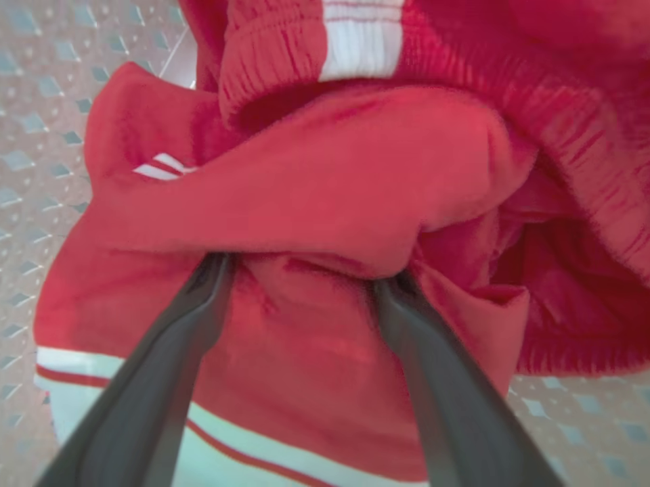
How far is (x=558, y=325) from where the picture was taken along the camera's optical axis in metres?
0.138

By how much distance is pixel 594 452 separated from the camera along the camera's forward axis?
128 millimetres

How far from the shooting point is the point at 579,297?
0.438 feet

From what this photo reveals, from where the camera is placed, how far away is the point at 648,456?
11.8cm

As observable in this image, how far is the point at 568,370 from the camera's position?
12.9 cm

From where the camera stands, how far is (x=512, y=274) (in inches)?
5.79

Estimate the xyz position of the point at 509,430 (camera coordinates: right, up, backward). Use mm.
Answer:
(31, -32, -59)

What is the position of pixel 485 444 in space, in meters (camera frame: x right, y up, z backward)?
(0.027, -0.034, -0.058)

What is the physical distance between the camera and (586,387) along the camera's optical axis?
0.436 feet

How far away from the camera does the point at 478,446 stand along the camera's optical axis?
0.058m

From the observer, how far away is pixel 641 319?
0.118 metres
